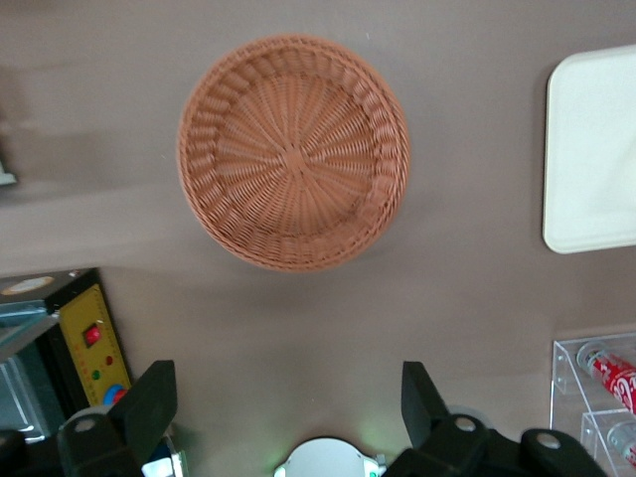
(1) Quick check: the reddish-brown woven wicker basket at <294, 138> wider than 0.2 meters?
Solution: Yep
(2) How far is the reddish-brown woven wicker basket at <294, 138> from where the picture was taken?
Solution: 20.3 inches
